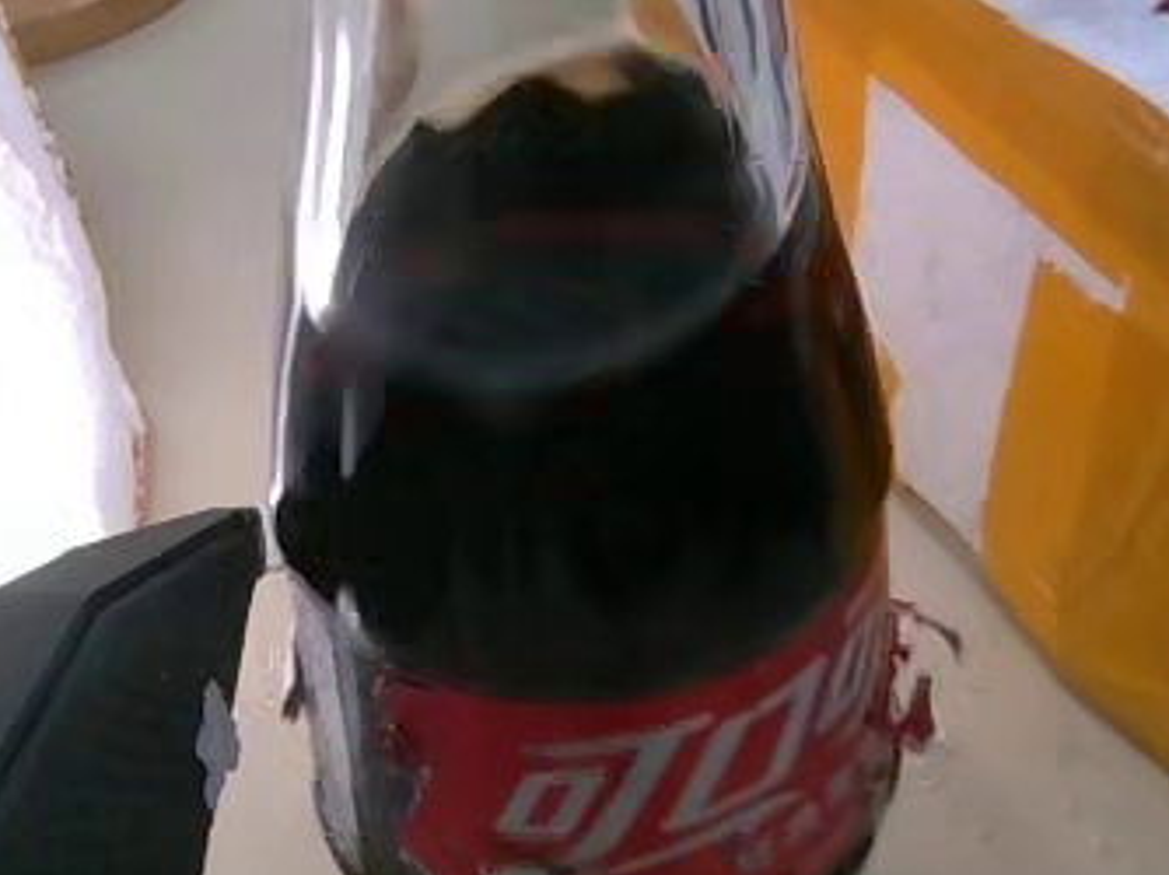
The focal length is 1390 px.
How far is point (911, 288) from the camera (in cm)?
21.2
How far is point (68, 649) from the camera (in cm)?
7.4
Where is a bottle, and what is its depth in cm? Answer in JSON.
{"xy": [582, 435], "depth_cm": 9.4}
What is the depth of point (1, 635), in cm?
7.5
